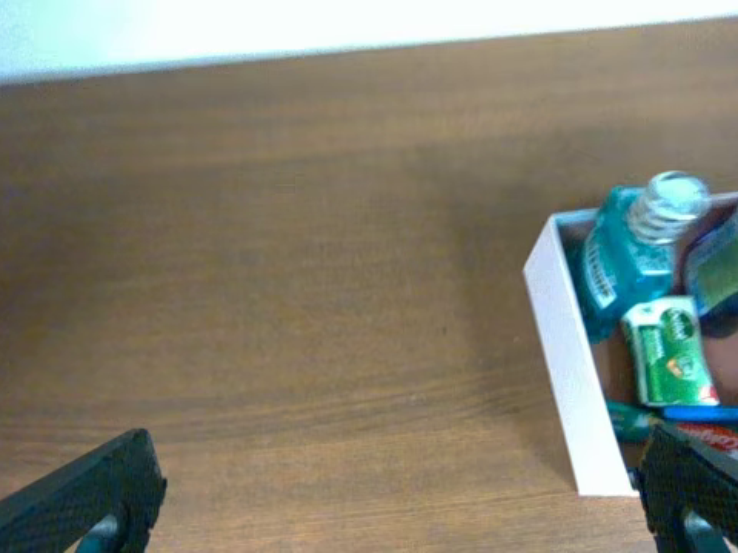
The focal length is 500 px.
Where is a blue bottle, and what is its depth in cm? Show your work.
Pixel: (623, 260)
Opposite edges: (596, 225), (672, 279)
Apparent size = √((672 − 596)² + (279 − 225)²) = 93 px
Physical size ≈ 6.1 cm
Distance from the camera = focal length × physical size / apparent size = 500 × 6.1 / 93 = 32.8 cm
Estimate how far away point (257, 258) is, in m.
0.451
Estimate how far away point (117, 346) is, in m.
0.419
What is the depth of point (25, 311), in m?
0.432
